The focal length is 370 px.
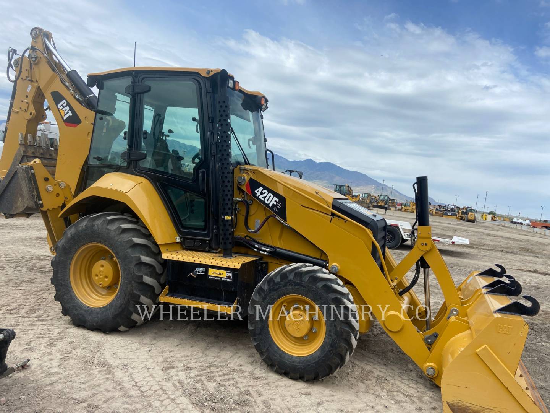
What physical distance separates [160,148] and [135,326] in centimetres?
208

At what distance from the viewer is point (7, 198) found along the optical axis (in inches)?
186

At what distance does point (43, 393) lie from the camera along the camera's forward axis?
292 centimetres

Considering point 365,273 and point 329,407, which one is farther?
point 365,273

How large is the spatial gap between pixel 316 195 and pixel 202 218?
1.30 meters

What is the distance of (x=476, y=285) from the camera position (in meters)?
4.11

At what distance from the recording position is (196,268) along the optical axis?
3.92m

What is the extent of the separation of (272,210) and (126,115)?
2.16 m

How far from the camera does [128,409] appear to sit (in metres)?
2.83

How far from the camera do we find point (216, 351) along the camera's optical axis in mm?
3889

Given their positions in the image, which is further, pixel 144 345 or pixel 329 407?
pixel 144 345

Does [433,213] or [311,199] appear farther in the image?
[433,213]

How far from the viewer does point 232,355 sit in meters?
3.82

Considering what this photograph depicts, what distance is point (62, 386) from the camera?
120 inches

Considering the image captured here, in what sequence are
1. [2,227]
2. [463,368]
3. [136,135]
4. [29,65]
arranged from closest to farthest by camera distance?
1. [463,368]
2. [136,135]
3. [29,65]
4. [2,227]

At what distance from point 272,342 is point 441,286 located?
1882 millimetres

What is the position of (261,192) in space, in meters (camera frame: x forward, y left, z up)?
(4.09, 0.15, 0.15)

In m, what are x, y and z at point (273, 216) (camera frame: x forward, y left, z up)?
(4.07, 0.02, -0.11)

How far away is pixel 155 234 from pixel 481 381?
325 cm

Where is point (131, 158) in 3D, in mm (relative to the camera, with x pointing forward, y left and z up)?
(4371, 1701, 569)

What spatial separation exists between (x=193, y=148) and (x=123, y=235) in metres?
1.22

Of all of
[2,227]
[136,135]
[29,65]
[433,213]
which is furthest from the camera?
[433,213]

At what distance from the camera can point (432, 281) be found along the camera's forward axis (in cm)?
792
